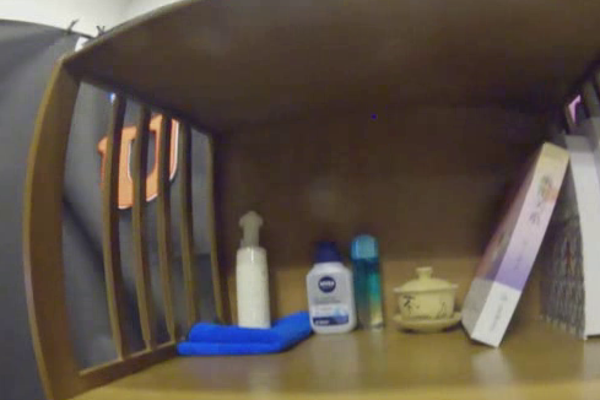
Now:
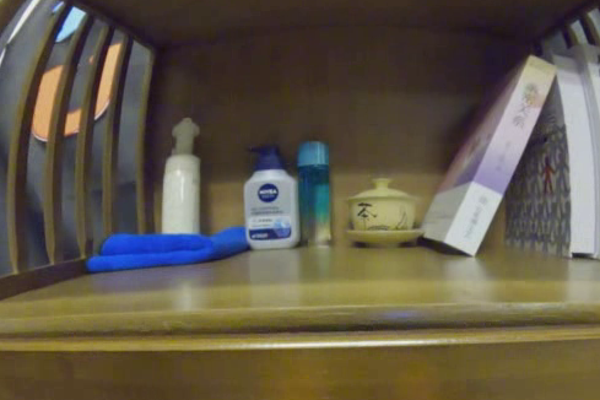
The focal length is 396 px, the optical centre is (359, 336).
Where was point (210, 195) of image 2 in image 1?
[277, 282]
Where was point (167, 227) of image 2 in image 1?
[242, 314]
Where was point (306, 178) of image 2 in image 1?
[359, 270]
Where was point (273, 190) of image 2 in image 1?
[331, 282]
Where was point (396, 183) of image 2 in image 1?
[437, 271]
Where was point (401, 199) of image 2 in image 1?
[440, 290]
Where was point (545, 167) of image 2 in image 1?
[566, 251]
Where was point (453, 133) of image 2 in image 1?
[485, 218]
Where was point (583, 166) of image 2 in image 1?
[597, 251]
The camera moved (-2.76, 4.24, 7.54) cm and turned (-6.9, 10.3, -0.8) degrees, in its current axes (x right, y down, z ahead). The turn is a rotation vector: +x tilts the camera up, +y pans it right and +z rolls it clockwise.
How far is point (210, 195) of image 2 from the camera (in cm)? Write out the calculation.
Match in image 1: (277, 282)
Lens distortion: too large to triangulate
Depth ≈ 45.2 cm
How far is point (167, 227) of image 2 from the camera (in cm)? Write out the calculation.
Match in image 1: (242, 314)
Lens distortion: too large to triangulate
Depth ≈ 40.0 cm
